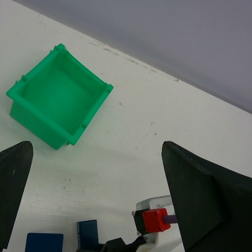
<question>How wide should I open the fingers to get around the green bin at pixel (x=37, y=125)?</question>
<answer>12.0cm</answer>
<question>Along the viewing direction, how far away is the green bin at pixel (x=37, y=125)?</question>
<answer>34.2cm</answer>
